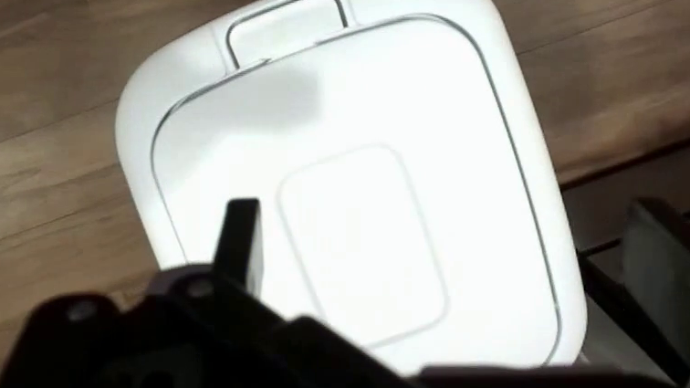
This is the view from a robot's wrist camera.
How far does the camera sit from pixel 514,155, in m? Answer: Somewhere near 0.496 meters.
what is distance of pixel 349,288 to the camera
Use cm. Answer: The depth is 52.8 centimeters.
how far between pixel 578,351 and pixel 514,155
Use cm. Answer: Looks like 17.6 centimeters.
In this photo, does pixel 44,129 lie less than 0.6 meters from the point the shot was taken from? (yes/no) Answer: no
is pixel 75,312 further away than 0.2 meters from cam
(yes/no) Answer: no
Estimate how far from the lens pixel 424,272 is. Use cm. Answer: 52.4 centimeters from the camera.
